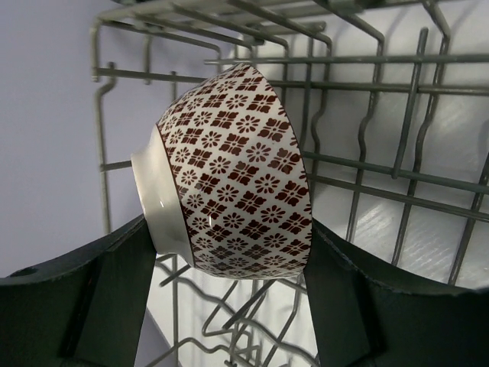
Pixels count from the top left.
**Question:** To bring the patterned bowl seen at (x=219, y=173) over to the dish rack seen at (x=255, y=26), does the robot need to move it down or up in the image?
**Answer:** Up.

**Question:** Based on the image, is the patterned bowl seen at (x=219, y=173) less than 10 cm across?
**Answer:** Yes.

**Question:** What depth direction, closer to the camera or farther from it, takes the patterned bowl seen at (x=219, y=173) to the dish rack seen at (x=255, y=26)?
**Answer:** Farther.

